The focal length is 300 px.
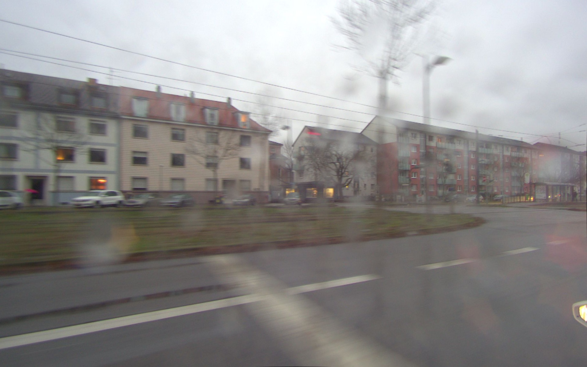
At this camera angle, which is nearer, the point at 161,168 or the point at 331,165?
the point at 161,168

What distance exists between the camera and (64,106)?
3172cm

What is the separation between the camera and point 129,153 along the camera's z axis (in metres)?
34.9

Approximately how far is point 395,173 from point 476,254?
56.7 meters

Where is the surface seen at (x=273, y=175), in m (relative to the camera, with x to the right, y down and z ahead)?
(-5.78, -2.45, 77.60)

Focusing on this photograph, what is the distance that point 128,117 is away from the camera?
34895 mm

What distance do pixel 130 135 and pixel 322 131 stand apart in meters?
32.7

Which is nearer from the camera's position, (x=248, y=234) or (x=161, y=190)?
(x=248, y=234)

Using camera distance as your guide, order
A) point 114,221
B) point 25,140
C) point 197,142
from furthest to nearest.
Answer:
point 197,142 → point 25,140 → point 114,221

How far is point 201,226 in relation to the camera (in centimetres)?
962

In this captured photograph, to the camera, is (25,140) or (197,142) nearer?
(25,140)

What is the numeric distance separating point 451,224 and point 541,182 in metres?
40.7

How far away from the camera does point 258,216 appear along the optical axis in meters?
13.8

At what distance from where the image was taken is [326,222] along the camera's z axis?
36.9 ft

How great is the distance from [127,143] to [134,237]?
32.1 meters

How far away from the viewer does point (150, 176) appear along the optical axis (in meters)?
36.0

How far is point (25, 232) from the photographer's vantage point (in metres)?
7.91

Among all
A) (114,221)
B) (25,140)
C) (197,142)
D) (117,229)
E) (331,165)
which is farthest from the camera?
(331,165)

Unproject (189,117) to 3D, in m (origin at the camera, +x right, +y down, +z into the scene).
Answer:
(-13.60, -8.43, 38.55)

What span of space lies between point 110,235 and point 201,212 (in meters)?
8.55

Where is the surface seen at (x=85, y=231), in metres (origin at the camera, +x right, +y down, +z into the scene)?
(-5.79, 1.20, 8.29)

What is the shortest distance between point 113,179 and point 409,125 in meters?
53.9

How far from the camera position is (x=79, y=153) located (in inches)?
1283
